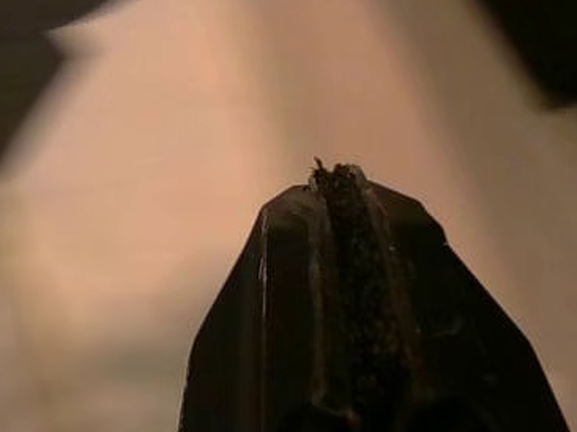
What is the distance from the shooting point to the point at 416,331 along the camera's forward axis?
6.8cm

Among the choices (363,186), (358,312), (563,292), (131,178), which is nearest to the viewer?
(358,312)

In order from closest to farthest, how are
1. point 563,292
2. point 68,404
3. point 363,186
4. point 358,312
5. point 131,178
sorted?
1. point 358,312
2. point 363,186
3. point 68,404
4. point 131,178
5. point 563,292

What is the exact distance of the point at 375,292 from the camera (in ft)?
0.238

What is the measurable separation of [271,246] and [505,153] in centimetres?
82.7

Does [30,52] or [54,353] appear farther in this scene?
[30,52]

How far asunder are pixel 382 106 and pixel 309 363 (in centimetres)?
21.0

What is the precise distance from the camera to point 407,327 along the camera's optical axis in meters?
0.068

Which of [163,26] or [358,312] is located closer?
[358,312]

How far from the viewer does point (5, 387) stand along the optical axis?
0.172m

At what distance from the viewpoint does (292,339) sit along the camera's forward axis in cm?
6.8

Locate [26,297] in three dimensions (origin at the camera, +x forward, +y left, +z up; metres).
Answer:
(0.182, 0.074, -0.023)

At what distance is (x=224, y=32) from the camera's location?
0.743 ft

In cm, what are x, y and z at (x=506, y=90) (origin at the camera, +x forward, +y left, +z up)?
(89.4, -30.0, 17.3)

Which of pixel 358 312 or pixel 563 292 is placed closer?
pixel 358 312

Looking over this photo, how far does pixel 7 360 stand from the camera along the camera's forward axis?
0.573 feet

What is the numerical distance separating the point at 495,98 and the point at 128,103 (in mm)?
764

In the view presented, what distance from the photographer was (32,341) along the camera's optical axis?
17.7 cm

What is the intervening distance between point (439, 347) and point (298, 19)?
7.64 inches

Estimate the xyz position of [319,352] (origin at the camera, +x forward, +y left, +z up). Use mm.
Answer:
(67, -3, -13)

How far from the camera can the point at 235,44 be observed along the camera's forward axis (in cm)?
22.5

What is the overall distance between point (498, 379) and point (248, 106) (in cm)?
16.2
